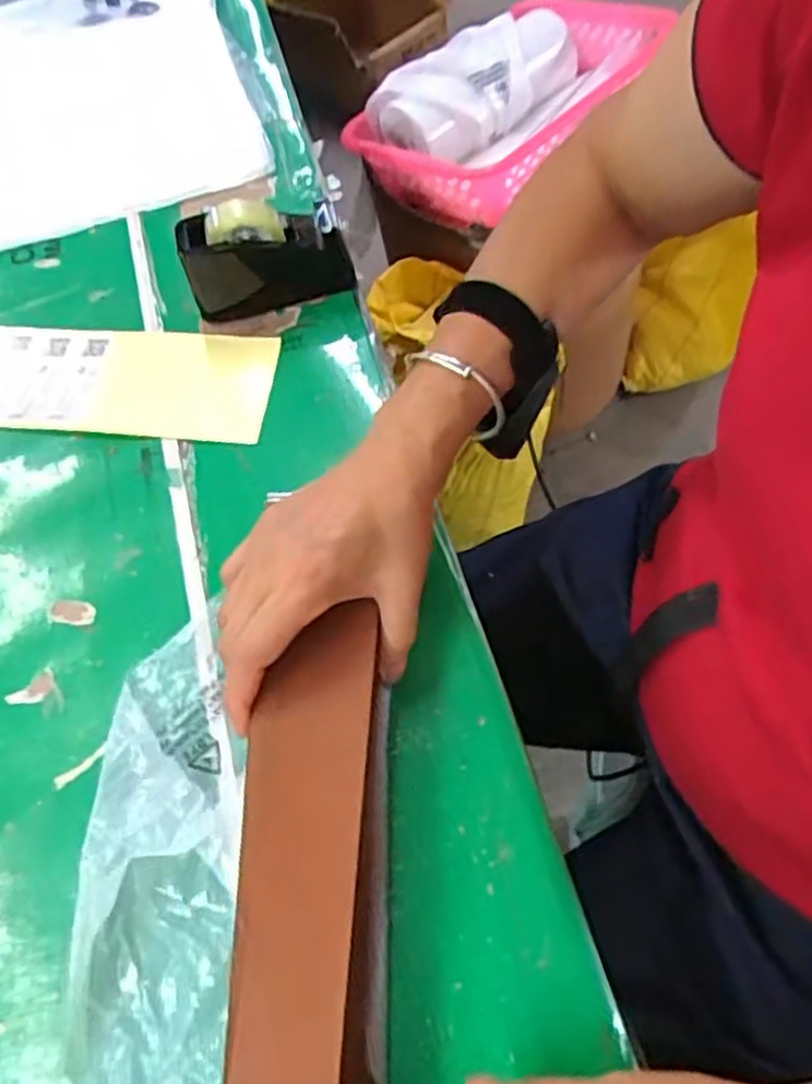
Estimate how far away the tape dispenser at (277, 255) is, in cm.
54.8
